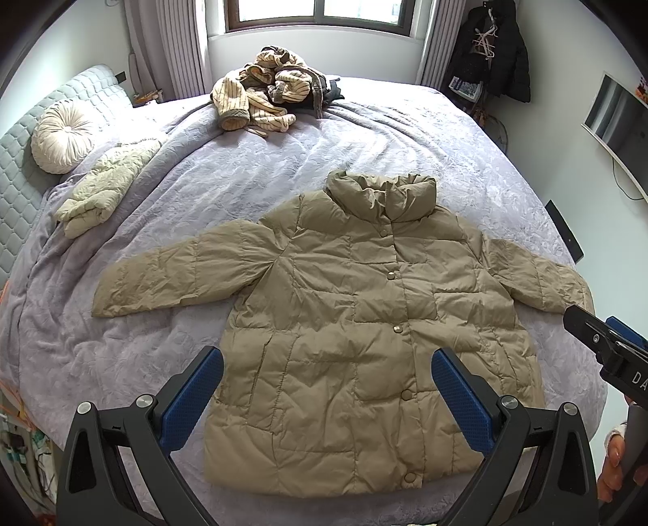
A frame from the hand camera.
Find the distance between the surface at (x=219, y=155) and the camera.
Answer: 0.666 m
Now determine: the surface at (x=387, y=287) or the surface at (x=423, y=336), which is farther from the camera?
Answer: the surface at (x=387, y=287)
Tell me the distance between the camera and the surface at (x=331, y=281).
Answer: 0.429 m
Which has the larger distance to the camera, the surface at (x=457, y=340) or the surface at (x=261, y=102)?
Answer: the surface at (x=261, y=102)
